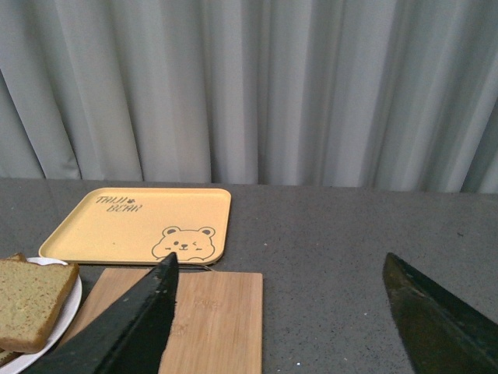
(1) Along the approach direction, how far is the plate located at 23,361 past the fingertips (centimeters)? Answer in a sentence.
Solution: Ignoring sideways offset, the plate located at 23,361 is ahead of the fingertips along the gripper's pointing direction by 12.3 centimetres.
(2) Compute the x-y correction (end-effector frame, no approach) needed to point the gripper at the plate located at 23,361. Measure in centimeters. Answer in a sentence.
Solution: Aligning the claw with the plate located at 23,361 in the end effector's frame takes 25.8 centimetres to the left and 26.4 centimetres down.
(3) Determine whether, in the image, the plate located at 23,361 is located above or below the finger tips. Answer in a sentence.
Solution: In the image, the plate located at 23,361 is below the finger tips.
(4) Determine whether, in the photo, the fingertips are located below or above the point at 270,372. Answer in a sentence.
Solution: The fingertips appear above the point at 270,372 in the photo.
